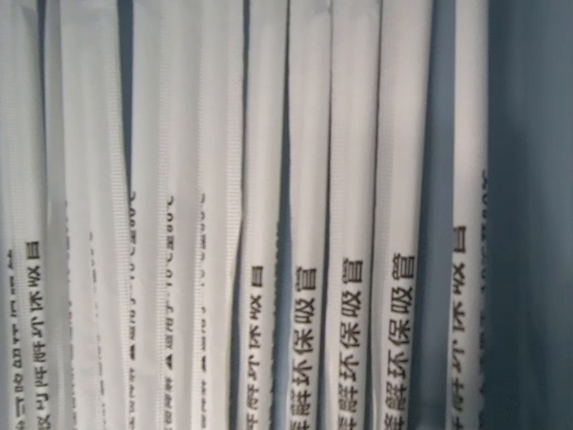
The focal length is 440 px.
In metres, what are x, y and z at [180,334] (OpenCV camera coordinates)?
(-0.027, 0.031, 0.135)

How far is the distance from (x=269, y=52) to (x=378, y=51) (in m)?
0.03

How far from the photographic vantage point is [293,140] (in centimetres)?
11.8

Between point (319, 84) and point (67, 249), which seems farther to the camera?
point (67, 249)

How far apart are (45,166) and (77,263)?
0.03 meters

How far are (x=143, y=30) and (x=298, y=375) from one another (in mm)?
99

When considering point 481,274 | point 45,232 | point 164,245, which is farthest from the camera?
point 45,232

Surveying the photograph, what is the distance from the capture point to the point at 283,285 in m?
0.12

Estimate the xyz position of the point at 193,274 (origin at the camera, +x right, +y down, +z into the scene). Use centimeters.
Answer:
(-2.3, 1.6, 13.2)

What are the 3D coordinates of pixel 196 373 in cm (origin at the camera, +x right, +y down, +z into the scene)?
(-2.3, 4.1, 13.3)

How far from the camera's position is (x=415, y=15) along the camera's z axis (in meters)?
0.10

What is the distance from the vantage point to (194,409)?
0.13 metres

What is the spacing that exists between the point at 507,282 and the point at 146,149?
0.10m

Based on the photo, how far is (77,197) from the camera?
0.497 ft

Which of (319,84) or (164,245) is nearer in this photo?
(319,84)

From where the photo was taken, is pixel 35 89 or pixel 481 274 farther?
pixel 35 89

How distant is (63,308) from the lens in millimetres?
156

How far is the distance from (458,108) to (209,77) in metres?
0.07

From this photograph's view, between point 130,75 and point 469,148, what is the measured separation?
0.328 ft

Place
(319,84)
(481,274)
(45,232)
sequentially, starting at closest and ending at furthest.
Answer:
(481,274) → (319,84) → (45,232)

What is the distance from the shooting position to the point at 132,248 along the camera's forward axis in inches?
5.60

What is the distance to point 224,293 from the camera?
0.13m

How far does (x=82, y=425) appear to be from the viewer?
6.07 inches
